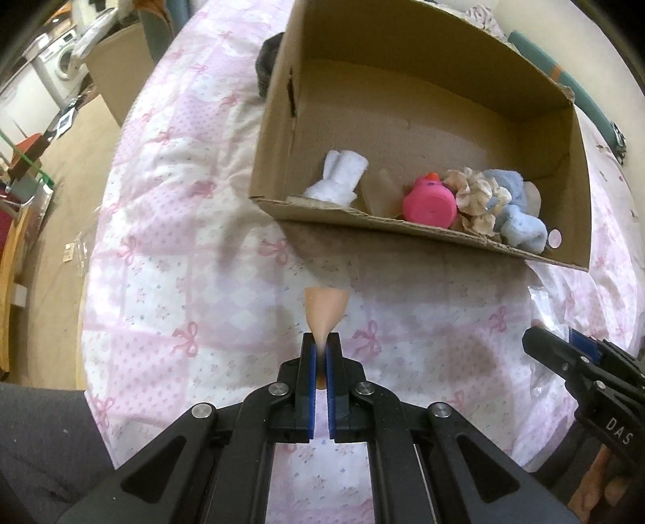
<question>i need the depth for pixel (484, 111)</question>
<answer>About 192 millimeters.</answer>
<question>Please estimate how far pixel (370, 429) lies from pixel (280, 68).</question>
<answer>roughly 156 millimeters</answer>
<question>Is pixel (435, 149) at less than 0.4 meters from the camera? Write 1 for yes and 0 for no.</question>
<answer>1</answer>
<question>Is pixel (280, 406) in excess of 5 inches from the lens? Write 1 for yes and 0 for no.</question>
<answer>0</answer>
